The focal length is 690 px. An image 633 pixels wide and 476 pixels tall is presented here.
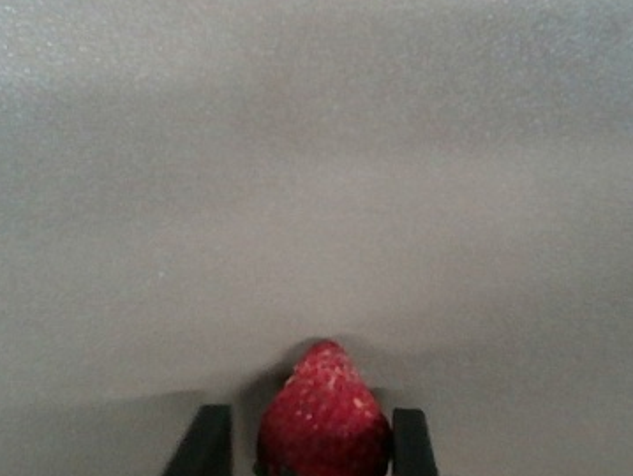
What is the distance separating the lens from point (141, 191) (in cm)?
15.0

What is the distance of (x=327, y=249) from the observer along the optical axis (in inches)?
6.11

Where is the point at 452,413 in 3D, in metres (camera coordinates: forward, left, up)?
(0.167, -0.033, -0.043)

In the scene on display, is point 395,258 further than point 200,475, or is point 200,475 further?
point 395,258

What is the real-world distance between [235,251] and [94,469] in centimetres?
6.4

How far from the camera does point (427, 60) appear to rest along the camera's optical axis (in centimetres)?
14.5

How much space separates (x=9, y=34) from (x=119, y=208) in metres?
0.042

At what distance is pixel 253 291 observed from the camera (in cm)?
15.7

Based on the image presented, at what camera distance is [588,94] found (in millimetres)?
148

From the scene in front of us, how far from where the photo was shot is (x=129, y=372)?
0.161 metres

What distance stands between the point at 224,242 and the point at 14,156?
0.157 ft

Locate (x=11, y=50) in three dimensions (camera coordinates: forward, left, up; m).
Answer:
(0.142, 0.063, 0.039)

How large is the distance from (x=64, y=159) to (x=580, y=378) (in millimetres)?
131

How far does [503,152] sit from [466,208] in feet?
0.050

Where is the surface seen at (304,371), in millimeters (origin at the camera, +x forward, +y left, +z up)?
(152, 3, -29)

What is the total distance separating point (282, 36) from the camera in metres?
0.143

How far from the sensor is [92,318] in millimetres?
158

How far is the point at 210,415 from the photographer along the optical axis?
15.6 cm

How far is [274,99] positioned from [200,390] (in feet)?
0.230

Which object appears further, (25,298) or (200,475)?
(25,298)
